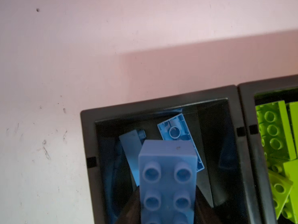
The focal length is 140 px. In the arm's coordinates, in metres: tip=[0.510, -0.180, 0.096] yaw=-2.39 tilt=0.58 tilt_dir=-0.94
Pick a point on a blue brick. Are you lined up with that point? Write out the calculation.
Blue brick: at (167, 163)
Going straight down, the gripper lands at: (165, 194)
Offset right in the image ≈ 0.000 m
Offset up in the image ≈ 0.025 m
Image right, in the arm's axes = (cos(yaw), sin(yaw)) = (cos(-2.39), sin(-2.39)) = (-0.731, -0.683)
Image up, in the arm's axes = (-sin(yaw), cos(yaw)) = (0.683, -0.731)
Move = offset right × image right + offset up × image up = 0.000 × (-0.731, -0.683) + 0.025 × (0.683, -0.731) = (0.017, -0.018) m
Goal = tip + move = (0.510, -0.180) + (0.017, -0.018) = (0.527, -0.198) m
Distance to move = √(0.017² + (-0.018)²) = 0.025 m
Lined up (within 0.02 m)? 0.025 ≥ 0.02, so no
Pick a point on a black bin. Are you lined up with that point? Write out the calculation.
Black bin: at (89, 140)
Going straight down, the gripper lands at: (165, 194)
Offset right in the image ≈ -0.053 m
Offset up in the image ≈ 0.036 m
Image right, in the arm's axes = (cos(yaw), sin(yaw)) = (cos(-2.39), sin(-2.39)) = (-0.731, -0.683)
Image up, in the arm's axes = (-sin(yaw), cos(yaw)) = (0.683, -0.731)
Move = offset right × image right + offset up × image up = -0.053 × (-0.731, -0.683) + 0.036 × (0.683, -0.731) = (0.063, 0.010) m
Goal = tip + move = (0.510, -0.180) + (0.063, 0.010) = (0.573, -0.170) m
Distance to move = √(0.063² + 0.010²) = 0.064 m
Lined up (within 0.02 m)? 0.064 ≥ 0.02, so no
